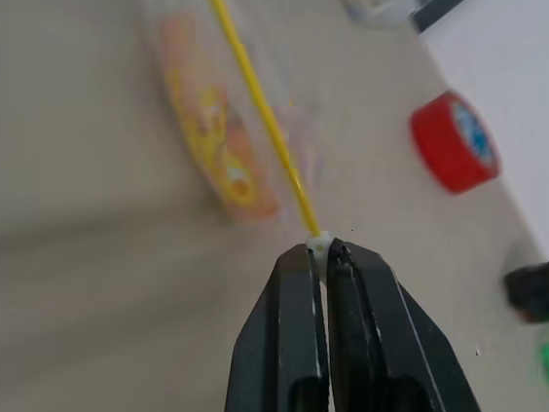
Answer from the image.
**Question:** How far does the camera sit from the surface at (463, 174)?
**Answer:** The surface at (463, 174) sits about 396 millimeters away.

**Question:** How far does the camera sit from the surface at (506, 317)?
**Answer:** The surface at (506, 317) sits about 379 millimeters away.

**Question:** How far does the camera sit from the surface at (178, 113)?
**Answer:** The surface at (178, 113) sits about 201 millimeters away.

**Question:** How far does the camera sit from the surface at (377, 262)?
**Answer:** The surface at (377, 262) sits about 78 millimeters away.

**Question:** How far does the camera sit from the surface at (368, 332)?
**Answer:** The surface at (368, 332) sits about 63 millimeters away.

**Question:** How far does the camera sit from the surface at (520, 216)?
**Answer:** The surface at (520, 216) sits about 549 millimeters away.

